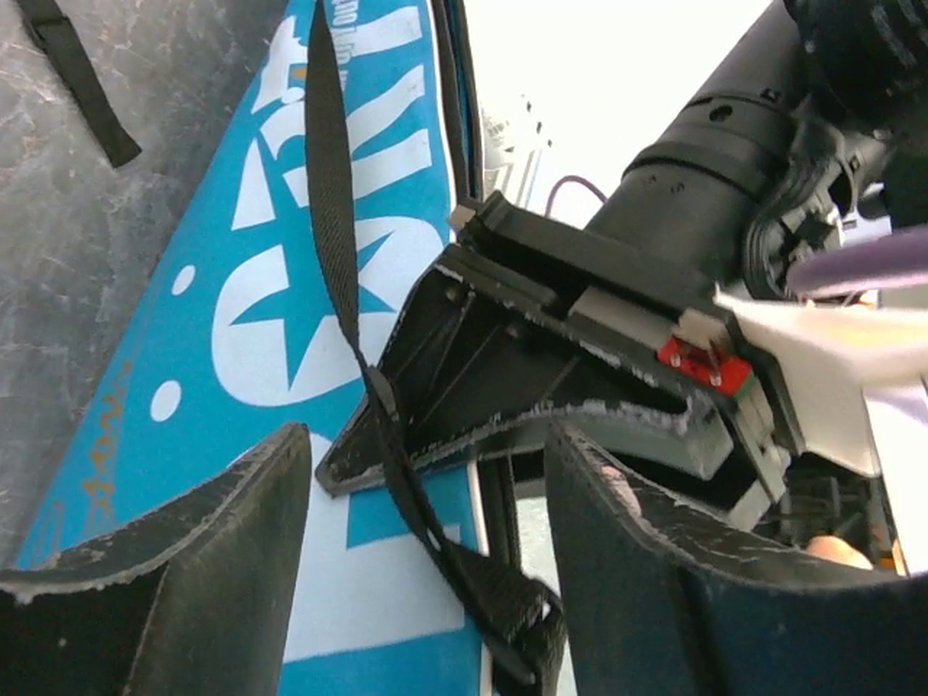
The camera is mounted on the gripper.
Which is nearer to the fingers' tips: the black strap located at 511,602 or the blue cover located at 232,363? the black strap
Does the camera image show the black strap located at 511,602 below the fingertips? yes
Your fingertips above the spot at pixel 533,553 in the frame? yes
